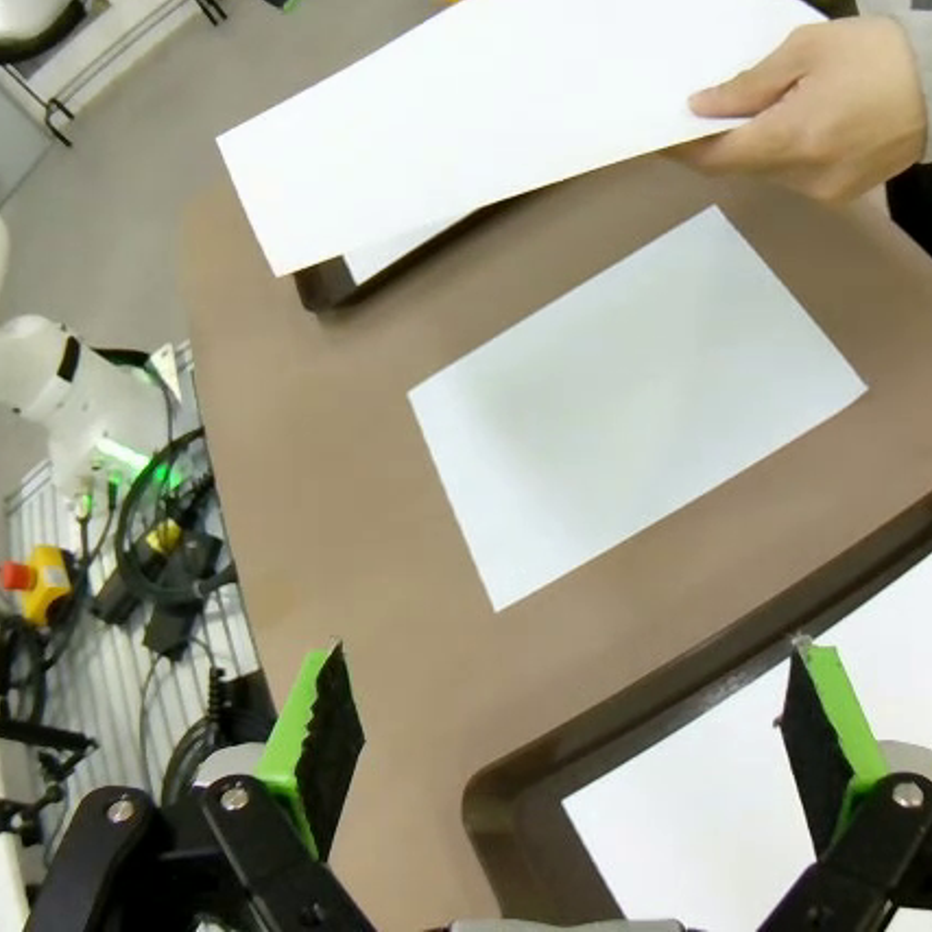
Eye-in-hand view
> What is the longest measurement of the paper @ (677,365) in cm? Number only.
29.6
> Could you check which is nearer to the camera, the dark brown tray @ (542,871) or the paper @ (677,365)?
dark brown tray
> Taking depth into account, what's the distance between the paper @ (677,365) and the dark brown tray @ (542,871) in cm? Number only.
35.9
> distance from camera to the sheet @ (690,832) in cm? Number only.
41.7
